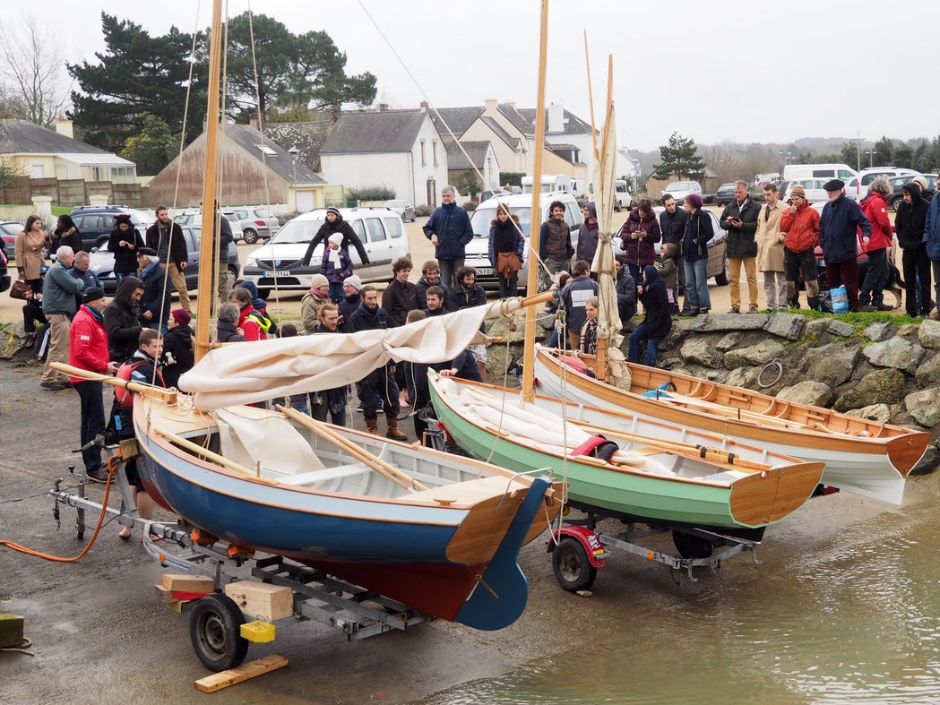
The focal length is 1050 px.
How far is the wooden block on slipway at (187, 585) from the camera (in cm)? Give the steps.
Edge pixels: (161, 581), (215, 586)
Physical span ≈ 40.8 cm
Span in the image = sqrt((215 - 161)^2 + (586 - 581)^2) = 54 px
Depth = focal length * physical span / span in the image = 1050 * 40.8 / 54 = 793.3 cm
